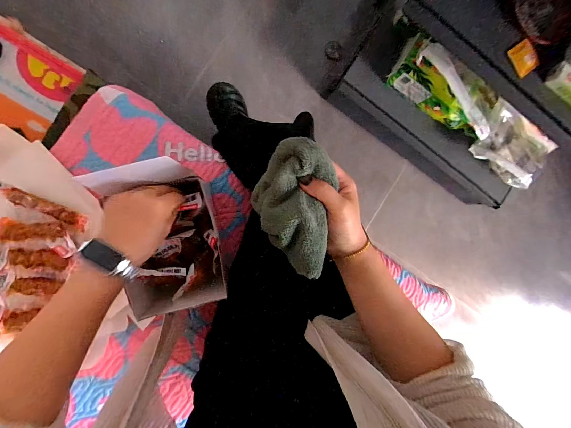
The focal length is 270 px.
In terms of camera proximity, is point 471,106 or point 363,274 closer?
point 363,274

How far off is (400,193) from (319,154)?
2.872ft

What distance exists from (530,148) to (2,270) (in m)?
1.259

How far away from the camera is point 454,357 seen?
31.2 cm

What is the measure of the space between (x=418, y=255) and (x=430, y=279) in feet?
0.334

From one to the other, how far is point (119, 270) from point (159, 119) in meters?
0.316

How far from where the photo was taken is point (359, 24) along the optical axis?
794 millimetres

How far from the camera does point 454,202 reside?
99.7 cm

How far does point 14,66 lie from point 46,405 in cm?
55.7

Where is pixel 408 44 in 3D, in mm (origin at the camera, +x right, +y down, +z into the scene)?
(321, -445, 713)

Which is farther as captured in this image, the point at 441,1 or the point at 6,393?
the point at 441,1

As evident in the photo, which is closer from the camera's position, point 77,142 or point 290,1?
point 77,142

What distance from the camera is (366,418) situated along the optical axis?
0.201m

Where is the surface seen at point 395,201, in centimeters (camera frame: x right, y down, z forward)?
(42.4, -4.9, 105.8)

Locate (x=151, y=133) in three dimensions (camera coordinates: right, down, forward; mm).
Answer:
(-241, -145, 484)

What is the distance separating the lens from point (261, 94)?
35.68 inches

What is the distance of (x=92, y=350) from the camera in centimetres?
48.5

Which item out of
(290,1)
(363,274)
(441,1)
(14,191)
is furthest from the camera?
(290,1)

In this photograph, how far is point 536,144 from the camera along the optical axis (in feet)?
2.633

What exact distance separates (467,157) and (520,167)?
0.465 feet

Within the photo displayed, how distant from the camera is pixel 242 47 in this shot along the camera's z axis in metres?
0.893

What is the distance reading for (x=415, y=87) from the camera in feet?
2.468

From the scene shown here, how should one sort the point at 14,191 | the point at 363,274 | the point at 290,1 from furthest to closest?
1. the point at 290,1
2. the point at 14,191
3. the point at 363,274
